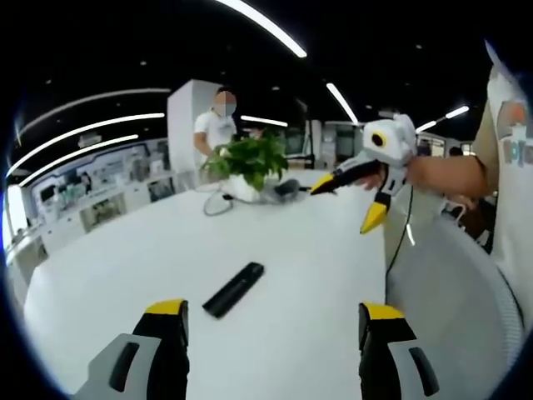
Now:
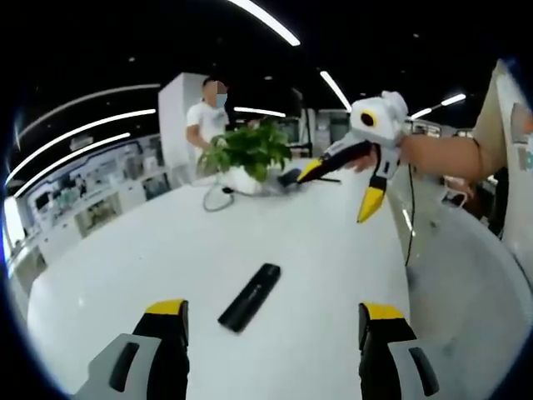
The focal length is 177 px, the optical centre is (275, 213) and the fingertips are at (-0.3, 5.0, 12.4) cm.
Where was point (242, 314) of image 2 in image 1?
[226, 303]
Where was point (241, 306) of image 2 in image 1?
[226, 296]
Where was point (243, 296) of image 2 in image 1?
[228, 287]
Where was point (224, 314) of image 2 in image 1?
[209, 302]
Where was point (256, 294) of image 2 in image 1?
[239, 287]
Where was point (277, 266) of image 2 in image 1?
[261, 265]
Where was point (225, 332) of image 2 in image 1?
[208, 317]
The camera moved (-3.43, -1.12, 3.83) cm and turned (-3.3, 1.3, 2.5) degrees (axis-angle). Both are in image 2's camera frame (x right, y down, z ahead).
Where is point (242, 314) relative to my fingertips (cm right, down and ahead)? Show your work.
Match in image 1: (226, 303)
Lens distortion: large, but it has little effect on this depth
Without the rotation = (226, 303) rotated by (3.3, -1.3, -2.5) degrees = (227, 293)
Disparity in y = 293 − 314 = -21 px
Pixels from centre = 293 − 213 = 80 px
Depth = (focal length × move down − pixels from centre × move ahead) ÷ disparity = (177 × (-1.12) − 80 × 3.83) ÷ (-21) = (-198.24 − 306.4) ÷ (-21) = -504.64 ÷ (-21) = 24.0 cm
Right of the camera ≈ -5.1 cm
Down from the camera ≈ 15.6 cm
Offset = (right, down, depth) − fingertips = (-5.1, 15.6, 24.0) − (-0.3, 5.0, 12.4) = (-4.8, 10.6, 11.6) cm
If I closed now, would that point be between the fingertips? no
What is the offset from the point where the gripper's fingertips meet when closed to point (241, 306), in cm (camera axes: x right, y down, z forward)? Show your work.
Match in image 1: (226, 296)
Lens distortion: large, but it has little effect on this depth
Without the rotation = (226, 296) rotated by (3.3, -1.3, -2.5) degrees = (226, 286)
Disparity in y = 286 − 306 = -20 px
Pixels from centre = 286 − 213 = 73 px
Depth = (focal length × move down − pixels from centre × move ahead) ÷ disparity = (177 × (-1.12) − 73 × 3.83) ÷ (-20) = (-198.24 − 279.59) ÷ (-20) = -477.83 ÷ (-20) = 23.9 cm
Right of the camera ≈ -5.1 cm
Down from the camera ≈ 14.0 cm
Offset = (right, down, depth) − fingertips = (-5.1, 14.0, 23.9) − (-0.3, 5.0, 12.4) = (-4.8, 9.0, 11.5) cm
If I closed now, would that point be between the fingertips? no
